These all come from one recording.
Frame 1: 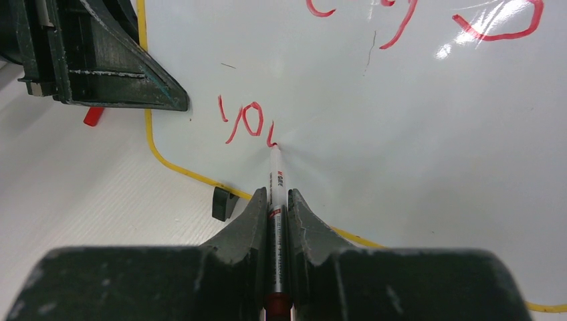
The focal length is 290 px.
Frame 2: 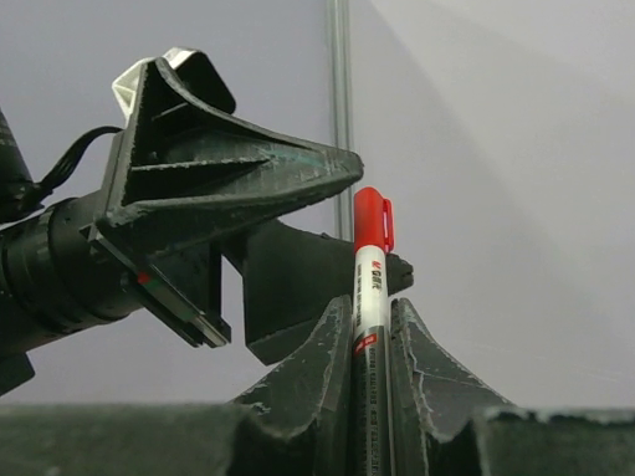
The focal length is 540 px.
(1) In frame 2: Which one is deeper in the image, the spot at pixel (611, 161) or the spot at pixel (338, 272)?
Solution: Checking the spot at pixel (338, 272) against the spot at pixel (611, 161), the farther from the camera turns out to be the spot at pixel (611, 161).
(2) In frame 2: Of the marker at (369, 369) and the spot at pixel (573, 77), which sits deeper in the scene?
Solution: Of the marker at (369, 369) and the spot at pixel (573, 77), the more distant from the viewpoint is the spot at pixel (573, 77).
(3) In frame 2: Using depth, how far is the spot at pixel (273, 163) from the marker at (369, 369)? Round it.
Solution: The distance separating the spot at pixel (273, 163) and the marker at (369, 369) is roughly 9 centimeters.
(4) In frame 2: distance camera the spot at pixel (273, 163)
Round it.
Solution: The photo places the spot at pixel (273, 163) at a depth of 19 centimeters.
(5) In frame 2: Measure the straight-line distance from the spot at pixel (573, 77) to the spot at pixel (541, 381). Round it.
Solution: The direct distance between the spot at pixel (573, 77) and the spot at pixel (541, 381) works out to 44 centimeters.
